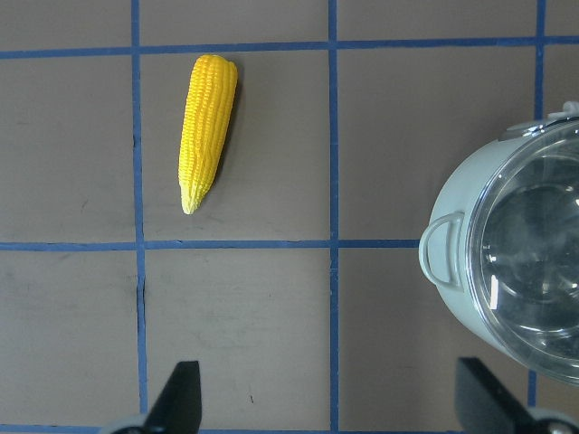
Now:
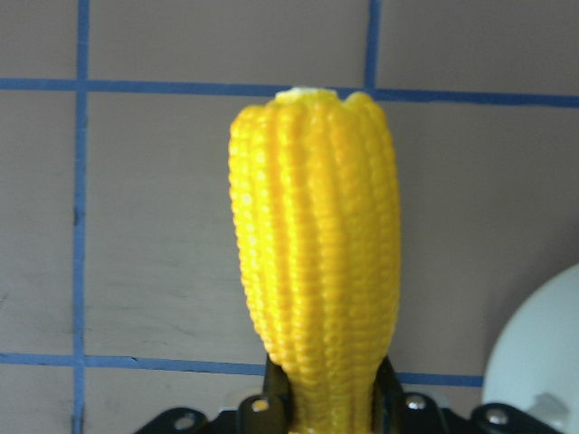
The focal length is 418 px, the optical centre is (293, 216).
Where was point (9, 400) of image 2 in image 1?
[90, 278]
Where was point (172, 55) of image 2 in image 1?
[197, 26]
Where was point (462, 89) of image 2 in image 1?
[395, 36]
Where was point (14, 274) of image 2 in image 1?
[91, 186]
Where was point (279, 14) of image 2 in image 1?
out of view
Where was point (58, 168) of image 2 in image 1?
[121, 108]
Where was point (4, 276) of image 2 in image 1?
[84, 188]
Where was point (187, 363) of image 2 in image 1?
[217, 241]
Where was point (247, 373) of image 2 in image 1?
[261, 247]
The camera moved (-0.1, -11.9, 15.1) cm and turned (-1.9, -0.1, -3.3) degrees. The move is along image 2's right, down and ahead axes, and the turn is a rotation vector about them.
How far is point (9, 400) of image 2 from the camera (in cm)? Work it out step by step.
In image 1: (90, 278)
Lens distortion: small
Without the rotation = (90, 278) rotated by (1.9, 0.1, 3.3) degrees = (89, 252)
Shift in y = 252 - 400 = -148 px
Pixels from centre = 252 - 216 = 36 px
Depth = (focal length * move down - pixels from centre * move ahead) / shift = (418 * (-11.9) - 36 * 15.1) / (-148) = (-4974.2 - 543.6) / (-148) = -5517.8 / (-148) = 37.3 cm
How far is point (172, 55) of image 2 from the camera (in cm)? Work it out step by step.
In image 1: (197, 26)
Lens distortion: small
Without the rotation = (197, 26) rotated by (1.9, 0.1, 3.3) degrees = (208, 4)
Shift in y = 4 - 55 = -51 px
Pixels from centre = 4 - 216 = -212 px
Depth = (focal length * move down - pixels from centre * move ahead) / shift = (418 * (-11.9) - (-212) * 15.1) / (-51) = (-4974.2 - (-3201.2)) / (-51) = -1773 / (-51) = 34.8 cm
